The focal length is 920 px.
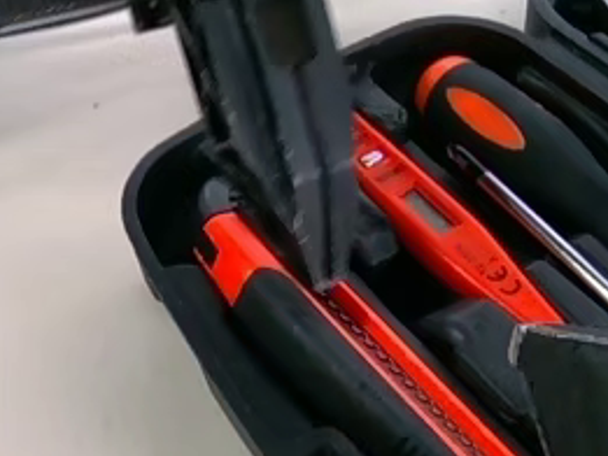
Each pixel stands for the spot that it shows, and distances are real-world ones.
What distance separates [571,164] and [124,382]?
5.28 inches

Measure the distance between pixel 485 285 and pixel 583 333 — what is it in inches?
5.75

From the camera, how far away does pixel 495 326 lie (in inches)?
9.07

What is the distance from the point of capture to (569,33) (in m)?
0.296

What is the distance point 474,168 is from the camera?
268 mm

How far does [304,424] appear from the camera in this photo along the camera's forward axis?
0.209m

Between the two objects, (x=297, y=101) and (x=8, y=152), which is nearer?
(x=297, y=101)

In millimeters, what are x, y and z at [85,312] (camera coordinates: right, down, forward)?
(-62, 24, 256)

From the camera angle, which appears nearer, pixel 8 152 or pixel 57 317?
pixel 57 317

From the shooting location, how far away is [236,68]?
8.43 inches

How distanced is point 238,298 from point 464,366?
0.056 m

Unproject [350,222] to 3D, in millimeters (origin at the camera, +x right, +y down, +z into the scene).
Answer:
(11, -1, 230)

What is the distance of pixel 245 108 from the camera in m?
0.217

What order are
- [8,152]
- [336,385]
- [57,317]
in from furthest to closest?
[8,152] > [57,317] > [336,385]

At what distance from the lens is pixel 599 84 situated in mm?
278

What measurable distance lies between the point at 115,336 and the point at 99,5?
91 millimetres

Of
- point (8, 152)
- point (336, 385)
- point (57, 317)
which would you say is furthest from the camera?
point (8, 152)

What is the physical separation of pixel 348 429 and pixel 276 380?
0.021 metres

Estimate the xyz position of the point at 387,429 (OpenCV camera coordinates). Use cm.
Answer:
(1.8, 4.4, 20.3)

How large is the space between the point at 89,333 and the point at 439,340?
94 mm

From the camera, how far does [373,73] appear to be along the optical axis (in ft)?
0.966

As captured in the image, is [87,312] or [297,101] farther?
[87,312]

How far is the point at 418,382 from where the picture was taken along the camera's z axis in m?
0.217
